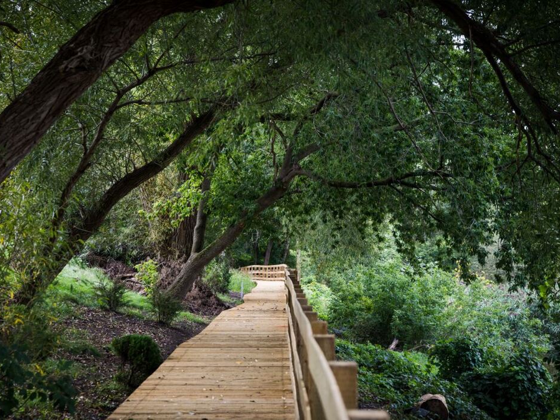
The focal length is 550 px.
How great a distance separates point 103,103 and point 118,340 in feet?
12.5

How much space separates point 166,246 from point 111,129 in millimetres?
7926

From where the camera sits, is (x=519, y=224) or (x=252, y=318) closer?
(x=519, y=224)

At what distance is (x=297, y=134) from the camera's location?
1302cm

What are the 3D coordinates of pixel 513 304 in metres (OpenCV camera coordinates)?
(10.72, 4.34, 25.59)

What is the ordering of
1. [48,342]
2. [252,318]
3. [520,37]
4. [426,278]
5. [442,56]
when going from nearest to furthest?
[48,342]
[520,37]
[442,56]
[252,318]
[426,278]

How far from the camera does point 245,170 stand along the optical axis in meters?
15.7

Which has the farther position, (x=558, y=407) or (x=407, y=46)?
(x=558, y=407)

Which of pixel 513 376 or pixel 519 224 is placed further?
pixel 513 376

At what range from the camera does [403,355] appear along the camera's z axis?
54.3 feet

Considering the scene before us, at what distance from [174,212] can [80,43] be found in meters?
11.1

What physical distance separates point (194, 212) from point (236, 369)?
35.8 ft

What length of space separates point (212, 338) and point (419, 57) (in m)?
5.81

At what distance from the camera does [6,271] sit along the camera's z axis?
5.22 m

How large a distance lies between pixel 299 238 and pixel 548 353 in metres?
10.8

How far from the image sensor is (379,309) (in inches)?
829

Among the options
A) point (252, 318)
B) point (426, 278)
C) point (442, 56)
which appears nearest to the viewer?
point (442, 56)

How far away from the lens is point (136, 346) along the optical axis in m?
7.65

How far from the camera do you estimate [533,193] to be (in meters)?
8.13

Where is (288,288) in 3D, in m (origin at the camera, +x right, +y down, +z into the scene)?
(0.17, 1.47, 10.37)

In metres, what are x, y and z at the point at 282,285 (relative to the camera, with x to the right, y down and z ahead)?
(0.10, 3.31, 24.29)

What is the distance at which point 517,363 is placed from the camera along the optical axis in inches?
471

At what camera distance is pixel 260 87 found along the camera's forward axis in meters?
9.11
